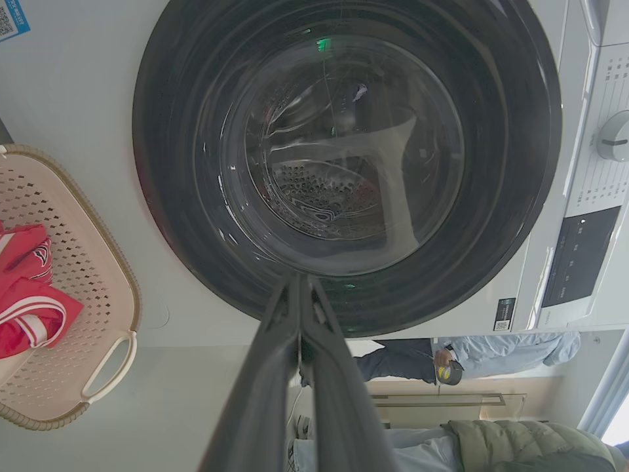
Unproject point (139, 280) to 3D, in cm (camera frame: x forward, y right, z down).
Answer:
(47.0, -26.6, 6.9)

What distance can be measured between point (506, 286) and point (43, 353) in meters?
0.643

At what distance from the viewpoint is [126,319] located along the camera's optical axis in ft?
1.436

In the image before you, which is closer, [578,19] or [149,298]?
[578,19]

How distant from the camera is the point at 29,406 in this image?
0.342 m

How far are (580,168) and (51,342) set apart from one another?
2.249ft

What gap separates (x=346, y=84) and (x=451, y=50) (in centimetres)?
11.6

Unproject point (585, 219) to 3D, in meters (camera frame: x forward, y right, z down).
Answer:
(0.390, 0.334, -0.020)

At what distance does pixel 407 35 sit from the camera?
32.5 centimetres

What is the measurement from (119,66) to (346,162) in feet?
0.937

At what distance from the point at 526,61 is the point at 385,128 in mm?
153

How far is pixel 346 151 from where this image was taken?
16.66 inches

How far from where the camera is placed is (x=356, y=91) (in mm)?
384

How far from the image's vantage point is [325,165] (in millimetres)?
434

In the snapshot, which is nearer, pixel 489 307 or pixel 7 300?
pixel 7 300

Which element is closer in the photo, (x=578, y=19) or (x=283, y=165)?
(x=578, y=19)

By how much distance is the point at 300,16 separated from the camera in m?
0.318

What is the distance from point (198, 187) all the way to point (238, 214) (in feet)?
0.239

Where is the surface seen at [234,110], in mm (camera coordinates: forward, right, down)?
(387, -97, -151)

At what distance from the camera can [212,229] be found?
405 millimetres

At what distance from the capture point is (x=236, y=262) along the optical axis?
0.423 m
